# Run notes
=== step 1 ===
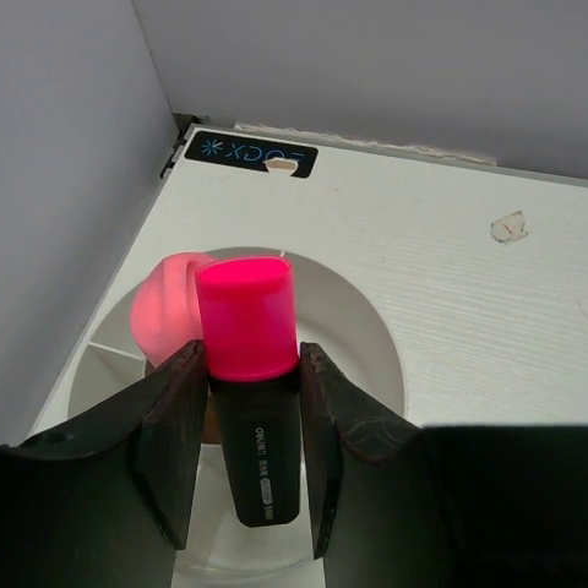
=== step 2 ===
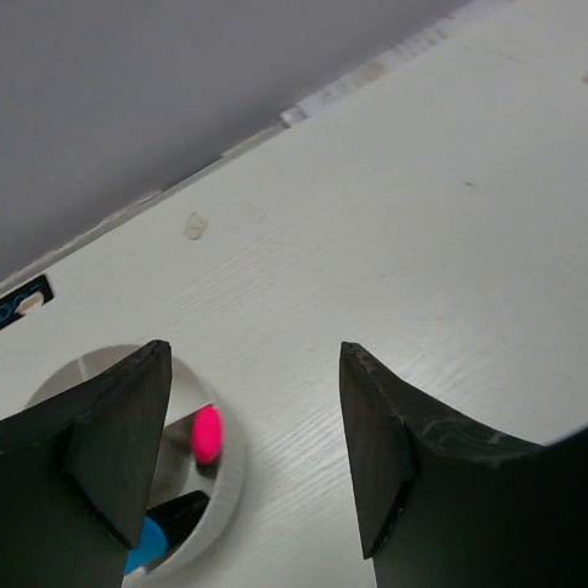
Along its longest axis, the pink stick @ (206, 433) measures 3.5 centimeters.
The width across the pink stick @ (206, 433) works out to 1.9 centimeters.
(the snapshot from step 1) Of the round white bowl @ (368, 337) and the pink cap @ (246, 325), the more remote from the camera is the round white bowl.
